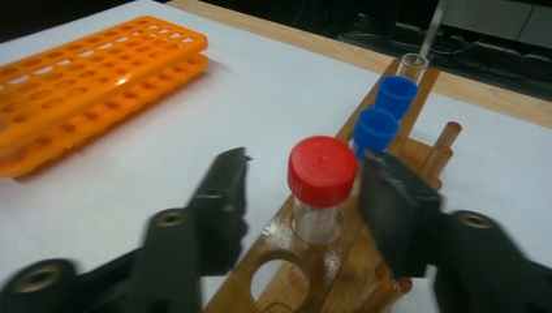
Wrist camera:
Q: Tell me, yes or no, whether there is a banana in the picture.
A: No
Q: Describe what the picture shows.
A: A dark gripper is positioned around a red-capped clear container in a wooden rack that also holds blue-capped containers, with an orange plastic rack nearby on a white surface.
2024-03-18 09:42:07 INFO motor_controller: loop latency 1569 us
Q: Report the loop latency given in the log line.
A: 1569 us
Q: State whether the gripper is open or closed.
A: Open
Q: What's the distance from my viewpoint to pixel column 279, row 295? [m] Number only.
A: 0.168
